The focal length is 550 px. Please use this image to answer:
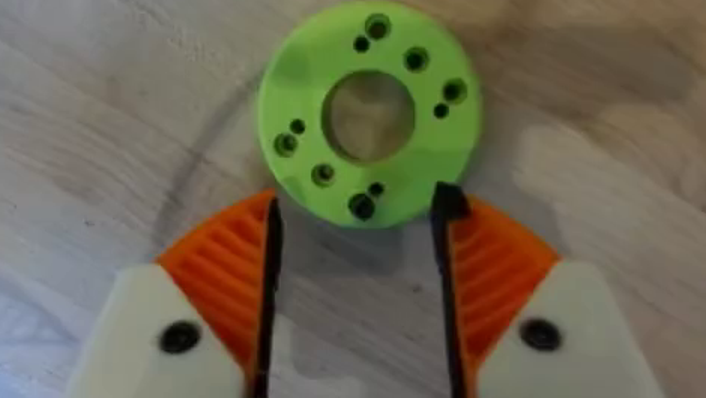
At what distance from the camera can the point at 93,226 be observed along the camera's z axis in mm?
244

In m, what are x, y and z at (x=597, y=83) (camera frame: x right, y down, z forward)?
(0.101, -0.048, 0.230)

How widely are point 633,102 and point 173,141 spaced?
0.640 feet

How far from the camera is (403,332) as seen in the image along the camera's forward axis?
251 millimetres

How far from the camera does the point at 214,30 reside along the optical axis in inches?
9.00

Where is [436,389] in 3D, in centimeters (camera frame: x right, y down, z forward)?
(3.9, 8.9, 25.5)

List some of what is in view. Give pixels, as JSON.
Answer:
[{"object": "flat yellow-green ring disc", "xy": [368, 111]}]

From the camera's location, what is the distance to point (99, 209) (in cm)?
24.3

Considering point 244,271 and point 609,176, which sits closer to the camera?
point 244,271

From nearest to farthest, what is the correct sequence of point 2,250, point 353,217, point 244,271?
point 244,271
point 353,217
point 2,250

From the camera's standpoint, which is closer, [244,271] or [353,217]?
[244,271]

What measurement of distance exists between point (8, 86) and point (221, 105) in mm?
92

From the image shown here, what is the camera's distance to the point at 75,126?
23.6 cm

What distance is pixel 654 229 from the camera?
241 millimetres

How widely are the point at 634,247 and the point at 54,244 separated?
0.844 ft

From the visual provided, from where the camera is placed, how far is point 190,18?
0.747 feet

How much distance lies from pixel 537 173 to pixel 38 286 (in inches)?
9.01

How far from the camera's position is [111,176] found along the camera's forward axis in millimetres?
240
